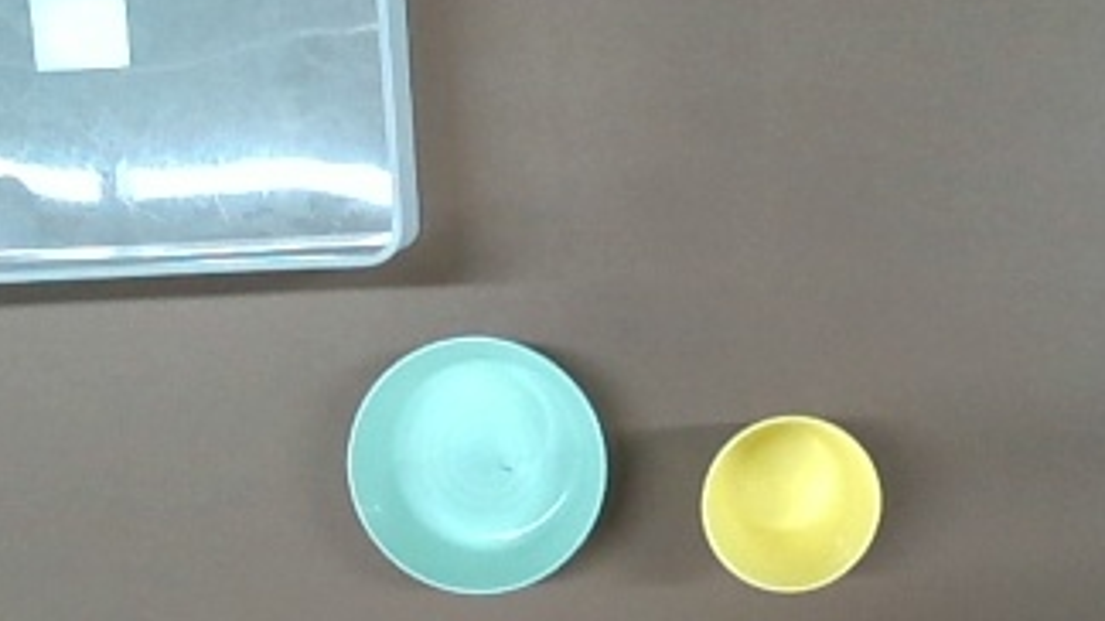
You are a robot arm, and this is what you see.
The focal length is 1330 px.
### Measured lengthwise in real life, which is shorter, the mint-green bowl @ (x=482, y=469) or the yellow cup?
The yellow cup.

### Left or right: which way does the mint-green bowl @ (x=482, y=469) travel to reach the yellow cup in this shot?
Right.

